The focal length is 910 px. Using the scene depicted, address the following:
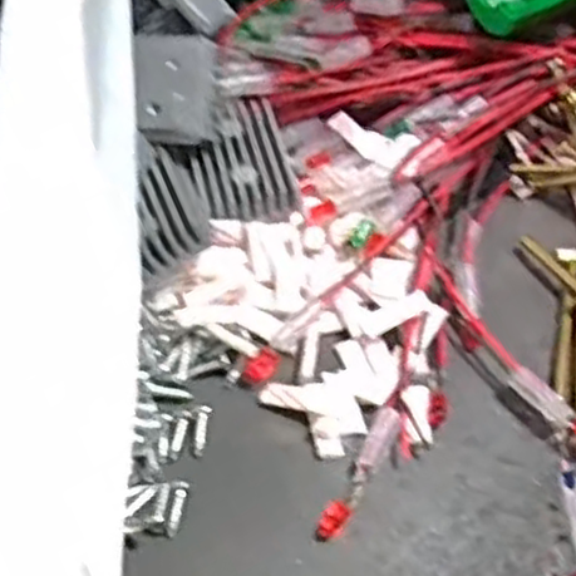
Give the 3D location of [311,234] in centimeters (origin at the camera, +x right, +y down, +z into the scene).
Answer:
(0.7, -1.7, 28.6)

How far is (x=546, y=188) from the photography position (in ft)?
1.035

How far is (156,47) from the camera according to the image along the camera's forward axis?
0.920 feet

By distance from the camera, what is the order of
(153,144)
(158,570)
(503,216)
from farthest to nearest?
(503,216) → (153,144) → (158,570)

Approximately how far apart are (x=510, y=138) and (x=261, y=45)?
95 mm

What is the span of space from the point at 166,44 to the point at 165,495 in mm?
137

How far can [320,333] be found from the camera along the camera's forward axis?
271 mm

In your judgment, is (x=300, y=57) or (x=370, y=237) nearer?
(x=370, y=237)

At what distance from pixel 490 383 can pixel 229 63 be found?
0.144 metres

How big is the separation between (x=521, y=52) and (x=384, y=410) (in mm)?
146

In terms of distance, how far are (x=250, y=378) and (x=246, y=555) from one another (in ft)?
0.164

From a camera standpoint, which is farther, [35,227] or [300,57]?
[300,57]

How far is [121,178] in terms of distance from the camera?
0.798 ft

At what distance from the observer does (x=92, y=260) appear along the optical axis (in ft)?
0.757

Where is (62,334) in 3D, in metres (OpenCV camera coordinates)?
(-0.055, 0.011, 0.222)

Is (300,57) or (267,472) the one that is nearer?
(267,472)

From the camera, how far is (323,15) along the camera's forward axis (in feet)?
1.101

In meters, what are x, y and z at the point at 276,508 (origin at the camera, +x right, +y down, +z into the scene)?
(-0.003, 0.058, 0.243)

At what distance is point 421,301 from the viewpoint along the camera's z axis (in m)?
0.274

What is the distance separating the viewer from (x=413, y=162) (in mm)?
299

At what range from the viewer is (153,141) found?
0.278m

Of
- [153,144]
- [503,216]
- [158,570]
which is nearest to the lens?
[158,570]
